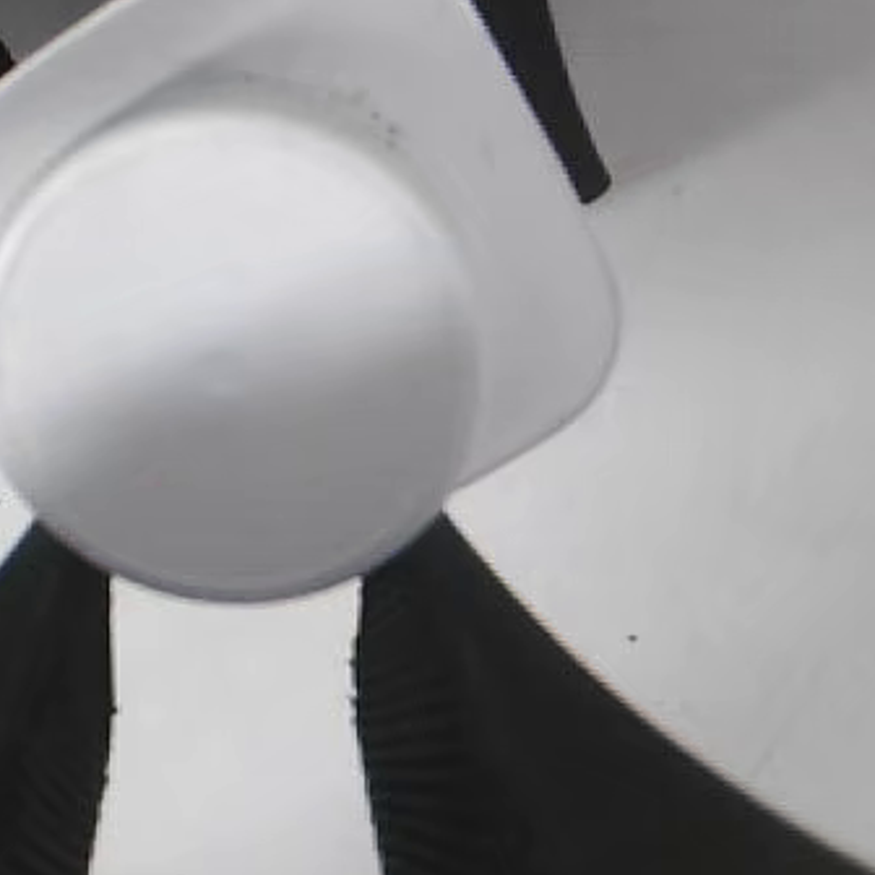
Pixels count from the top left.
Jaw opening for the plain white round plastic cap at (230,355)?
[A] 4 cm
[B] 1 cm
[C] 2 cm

[A]

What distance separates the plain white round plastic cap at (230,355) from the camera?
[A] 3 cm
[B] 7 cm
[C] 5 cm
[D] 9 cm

[D]

